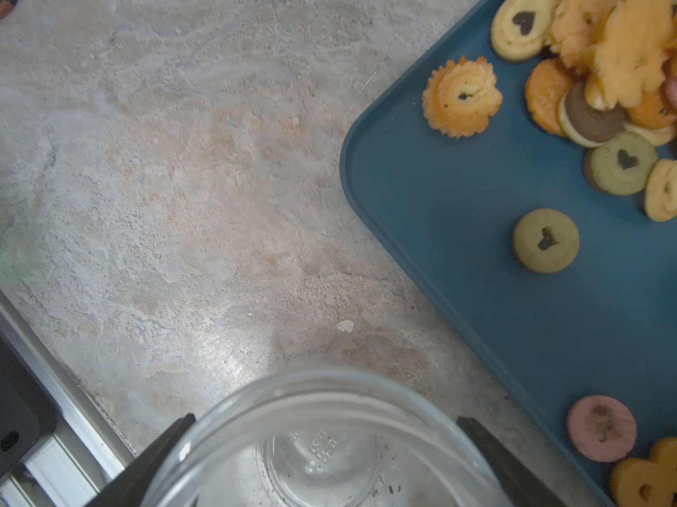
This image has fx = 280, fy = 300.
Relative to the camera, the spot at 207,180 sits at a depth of 16.5 cm.
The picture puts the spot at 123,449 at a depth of 14.5 cm.
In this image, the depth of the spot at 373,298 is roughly 16.0 cm.
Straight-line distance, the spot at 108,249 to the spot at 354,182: 14.7 cm.
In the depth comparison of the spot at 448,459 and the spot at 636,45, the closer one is the spot at 448,459.
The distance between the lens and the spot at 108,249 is 15.9 cm.
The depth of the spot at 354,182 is 16.4 cm.
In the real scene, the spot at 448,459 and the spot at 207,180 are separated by 16.7 cm, point to point.
